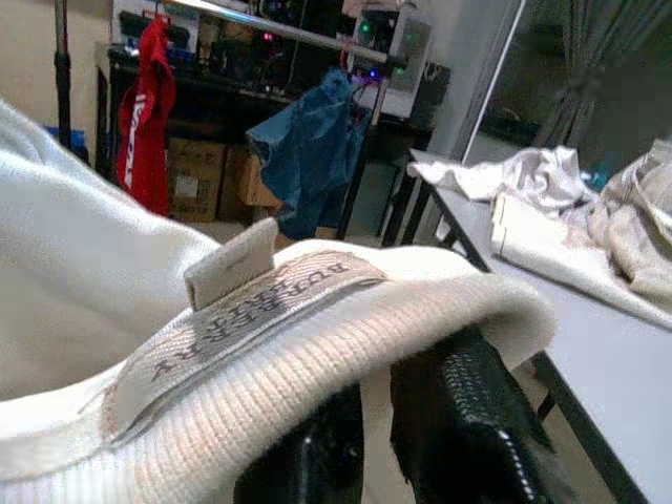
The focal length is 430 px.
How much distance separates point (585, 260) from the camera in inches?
17.91

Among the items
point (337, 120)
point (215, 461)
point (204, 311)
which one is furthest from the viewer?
point (337, 120)

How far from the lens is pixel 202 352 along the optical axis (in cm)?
6.6

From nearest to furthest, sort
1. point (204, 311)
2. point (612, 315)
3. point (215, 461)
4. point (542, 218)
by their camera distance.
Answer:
point (215, 461)
point (204, 311)
point (612, 315)
point (542, 218)

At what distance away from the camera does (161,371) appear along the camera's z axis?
6.7 centimetres

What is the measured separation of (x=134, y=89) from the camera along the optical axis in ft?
2.983

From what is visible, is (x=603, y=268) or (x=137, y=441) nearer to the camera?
(x=137, y=441)

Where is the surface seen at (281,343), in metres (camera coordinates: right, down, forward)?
(-0.008, 0.014, 0.060)

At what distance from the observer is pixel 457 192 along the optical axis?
2.370ft

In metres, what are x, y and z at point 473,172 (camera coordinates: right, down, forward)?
(0.244, -0.132, 0.758)

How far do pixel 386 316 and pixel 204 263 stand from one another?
0.111ft

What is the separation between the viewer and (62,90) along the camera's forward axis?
0.926m

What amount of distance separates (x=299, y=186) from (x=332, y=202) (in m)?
0.139

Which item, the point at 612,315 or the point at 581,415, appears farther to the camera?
the point at 612,315

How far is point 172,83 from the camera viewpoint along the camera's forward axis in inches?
32.79

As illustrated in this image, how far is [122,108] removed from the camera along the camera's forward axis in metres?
0.948

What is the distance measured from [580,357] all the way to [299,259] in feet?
1.007

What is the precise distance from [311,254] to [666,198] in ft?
2.174

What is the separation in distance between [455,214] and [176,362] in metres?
0.564

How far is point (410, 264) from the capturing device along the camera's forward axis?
0.080 m

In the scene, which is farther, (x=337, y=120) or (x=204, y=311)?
(x=337, y=120)

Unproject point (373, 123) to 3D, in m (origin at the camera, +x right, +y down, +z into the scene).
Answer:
(0.087, -0.293, 1.008)

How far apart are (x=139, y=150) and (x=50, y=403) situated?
915mm
